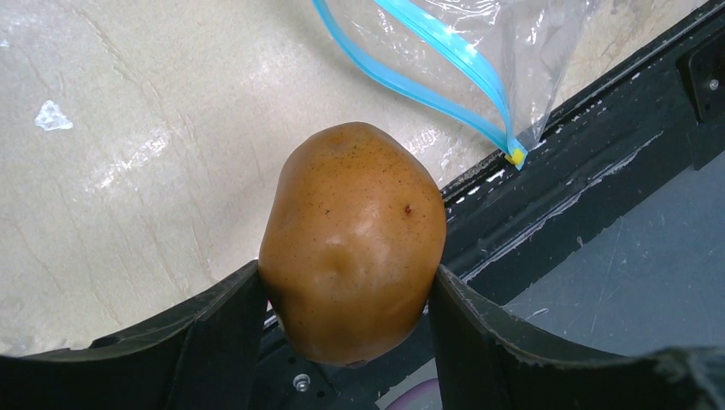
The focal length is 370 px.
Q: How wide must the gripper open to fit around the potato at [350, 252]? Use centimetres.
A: I'd estimate 6.0 cm.
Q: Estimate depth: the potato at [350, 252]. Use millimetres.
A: Approximately 114 mm.
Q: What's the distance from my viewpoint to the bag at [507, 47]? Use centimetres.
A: About 28.3 cm.
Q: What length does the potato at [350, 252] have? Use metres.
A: I'd put the potato at [350, 252] at 0.085 m.
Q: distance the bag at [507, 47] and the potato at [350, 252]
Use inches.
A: Just about 9.7 in.
